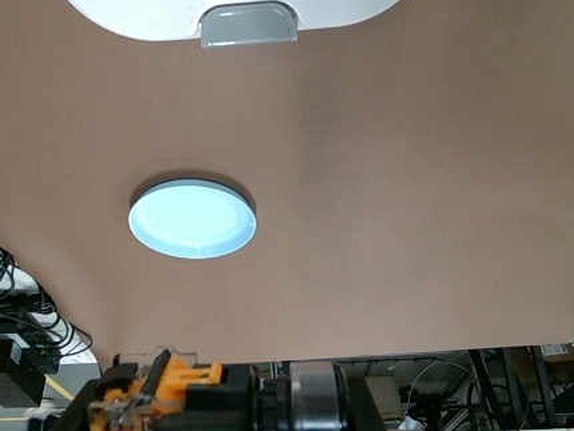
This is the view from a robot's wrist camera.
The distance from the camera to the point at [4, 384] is 40.2 in.
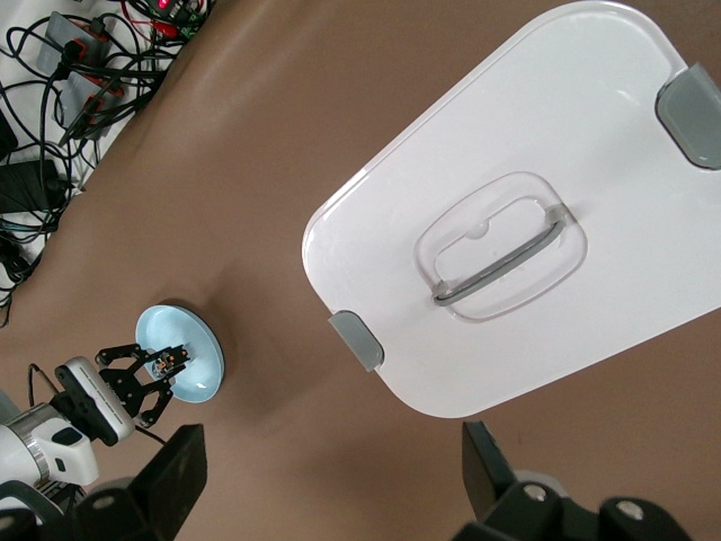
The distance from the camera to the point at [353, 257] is 15.6 in.
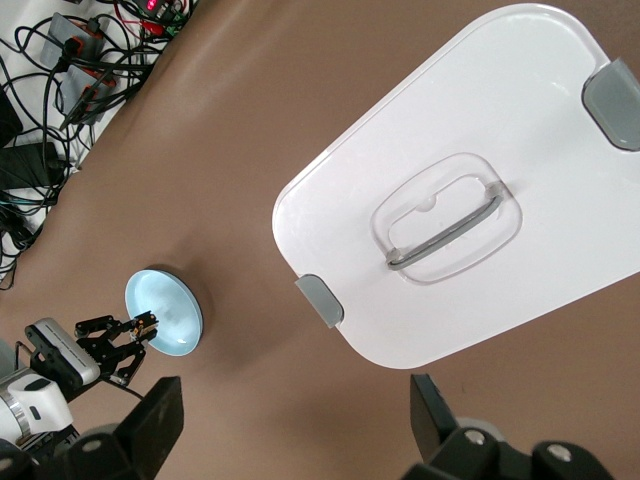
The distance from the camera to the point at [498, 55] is 11.4 in.
